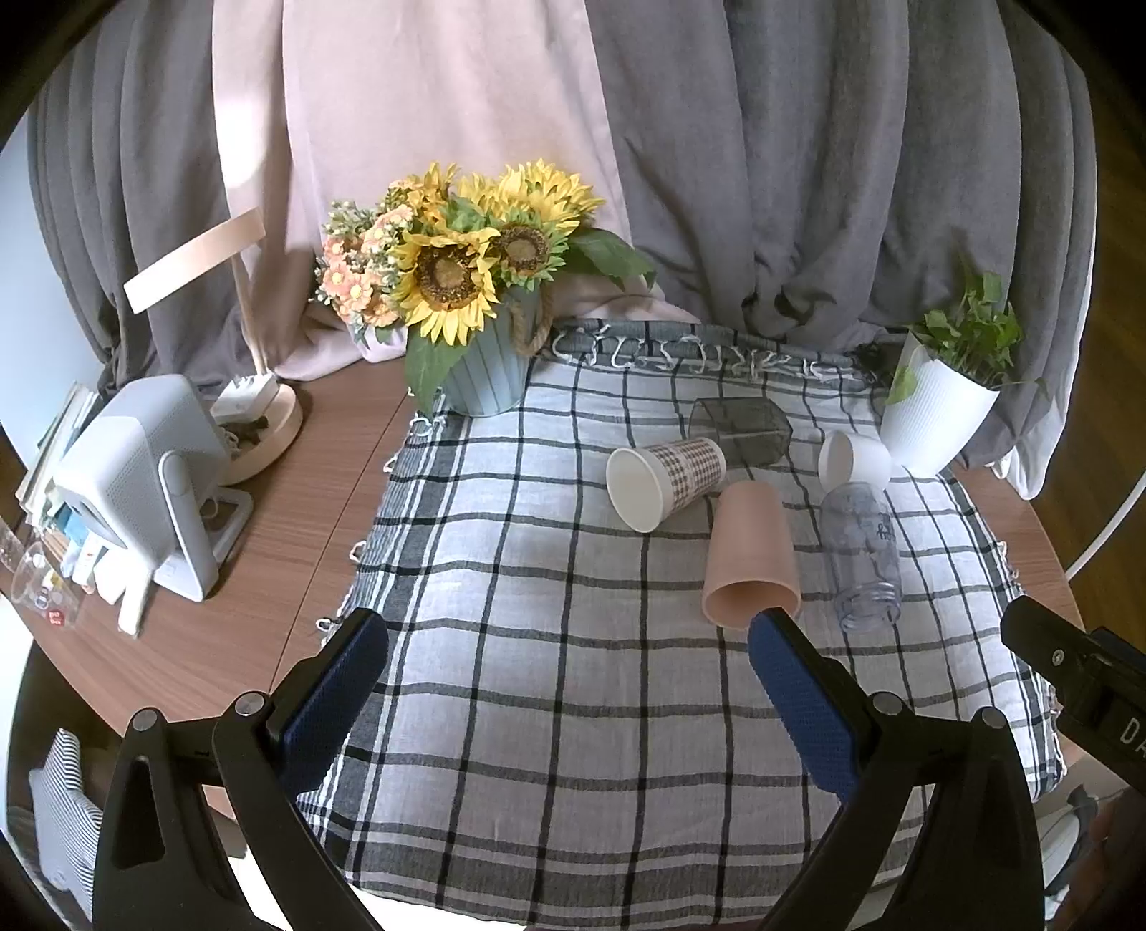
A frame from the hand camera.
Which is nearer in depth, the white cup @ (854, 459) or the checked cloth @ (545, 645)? the checked cloth
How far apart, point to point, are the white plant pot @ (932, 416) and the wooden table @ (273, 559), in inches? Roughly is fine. 29in
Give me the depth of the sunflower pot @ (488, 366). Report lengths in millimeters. 440mm
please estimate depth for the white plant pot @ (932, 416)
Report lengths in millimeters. 375mm
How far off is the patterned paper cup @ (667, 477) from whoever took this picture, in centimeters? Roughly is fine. 35cm
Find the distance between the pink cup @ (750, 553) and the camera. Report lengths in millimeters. 286mm
